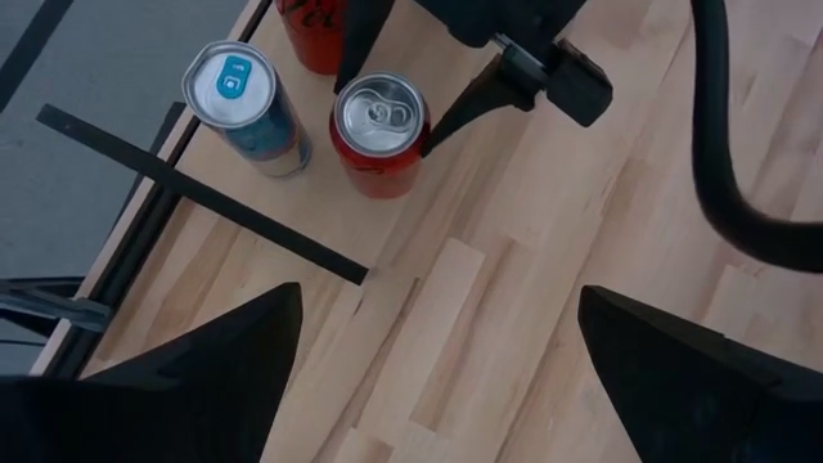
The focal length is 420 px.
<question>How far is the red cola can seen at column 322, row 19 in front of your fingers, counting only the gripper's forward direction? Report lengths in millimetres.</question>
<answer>Close to 229 mm.</answer>
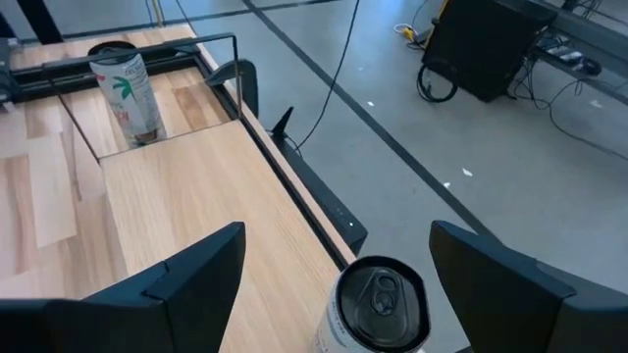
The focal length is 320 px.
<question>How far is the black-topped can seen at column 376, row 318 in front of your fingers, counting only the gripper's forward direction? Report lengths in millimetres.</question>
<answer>Close to 33 mm.</answer>
